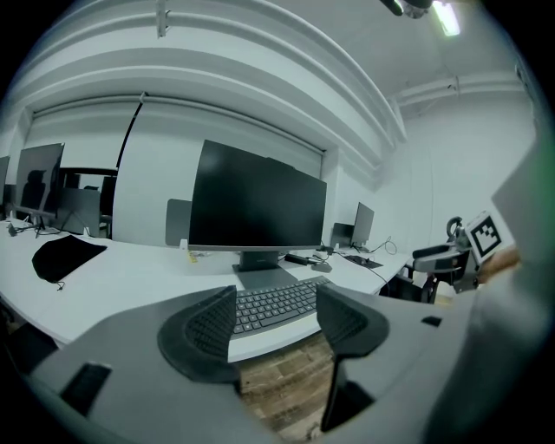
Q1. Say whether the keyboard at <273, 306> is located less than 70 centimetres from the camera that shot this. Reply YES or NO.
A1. YES.

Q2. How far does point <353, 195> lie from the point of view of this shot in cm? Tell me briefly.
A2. Close to 142.4 centimetres.

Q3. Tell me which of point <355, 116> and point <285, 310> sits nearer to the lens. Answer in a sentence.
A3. Point <285, 310> is closest.

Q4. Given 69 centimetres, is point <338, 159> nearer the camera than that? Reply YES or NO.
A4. NO.

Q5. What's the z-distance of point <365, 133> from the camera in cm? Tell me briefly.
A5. Maybe 128.3 centimetres.

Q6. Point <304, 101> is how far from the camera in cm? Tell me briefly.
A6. Roughly 88.4 centimetres.

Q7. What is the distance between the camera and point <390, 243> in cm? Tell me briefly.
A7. Roughly 144.0 centimetres.

